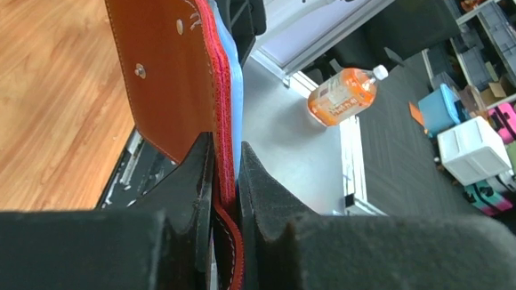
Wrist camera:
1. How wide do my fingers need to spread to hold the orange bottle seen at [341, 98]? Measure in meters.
0.104 meters
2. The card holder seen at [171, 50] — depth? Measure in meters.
0.155 meters
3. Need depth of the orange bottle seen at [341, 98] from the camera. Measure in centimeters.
91.1 centimeters
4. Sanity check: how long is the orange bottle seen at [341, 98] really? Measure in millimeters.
203 millimeters
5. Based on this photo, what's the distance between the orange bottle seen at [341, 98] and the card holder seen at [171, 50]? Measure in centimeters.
80.9 centimeters
